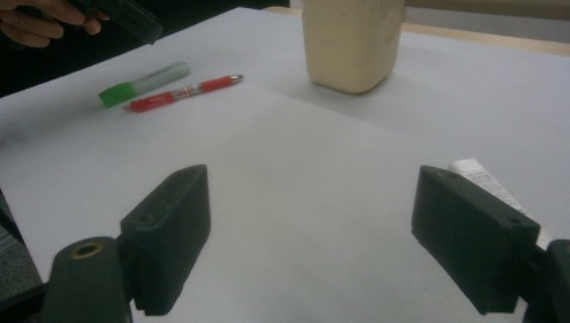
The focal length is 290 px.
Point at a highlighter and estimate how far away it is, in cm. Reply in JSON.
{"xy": [121, 92], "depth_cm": 36.4}
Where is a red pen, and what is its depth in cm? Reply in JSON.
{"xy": [139, 105], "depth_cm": 34.1}
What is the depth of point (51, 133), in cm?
32.8
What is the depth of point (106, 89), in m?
0.366
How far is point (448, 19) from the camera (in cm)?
148.4
